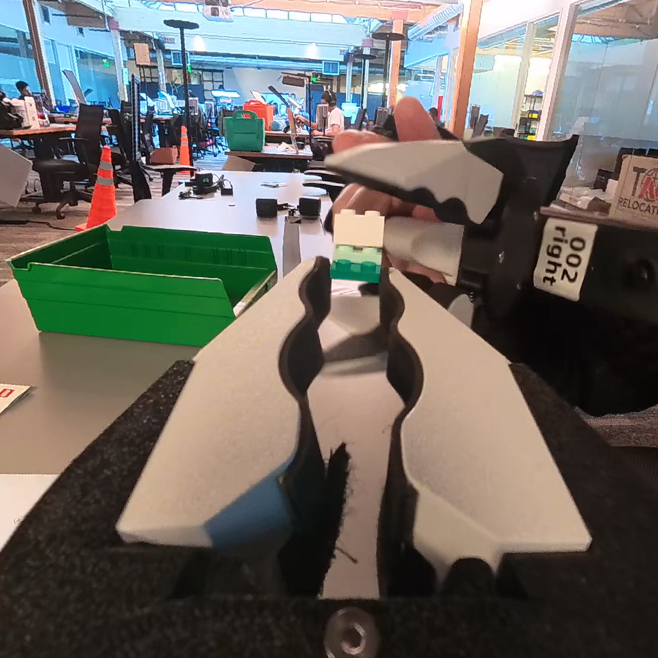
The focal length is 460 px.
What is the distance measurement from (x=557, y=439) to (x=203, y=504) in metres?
0.058

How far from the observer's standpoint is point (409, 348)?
0.099 meters

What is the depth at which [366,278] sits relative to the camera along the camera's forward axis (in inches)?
5.74

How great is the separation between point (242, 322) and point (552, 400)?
6.8 centimetres

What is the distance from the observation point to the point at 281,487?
0.071m

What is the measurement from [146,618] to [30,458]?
0.447 metres

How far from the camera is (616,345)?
331 mm

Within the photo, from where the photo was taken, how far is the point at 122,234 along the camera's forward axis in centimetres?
77.4

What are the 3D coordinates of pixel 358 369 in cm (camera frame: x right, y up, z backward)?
(1.2, -1.5, -17.1)

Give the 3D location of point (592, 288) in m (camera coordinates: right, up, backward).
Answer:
(0.133, 0.020, -0.225)

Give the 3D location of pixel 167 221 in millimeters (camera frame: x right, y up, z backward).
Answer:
(-520, 356, -1539)

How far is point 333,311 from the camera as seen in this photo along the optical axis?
0.224 meters

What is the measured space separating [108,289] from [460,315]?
50.4cm

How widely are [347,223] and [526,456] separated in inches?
3.74

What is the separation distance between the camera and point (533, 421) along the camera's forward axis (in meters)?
0.080

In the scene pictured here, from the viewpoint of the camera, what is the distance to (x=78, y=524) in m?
0.067

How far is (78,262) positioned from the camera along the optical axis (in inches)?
28.37
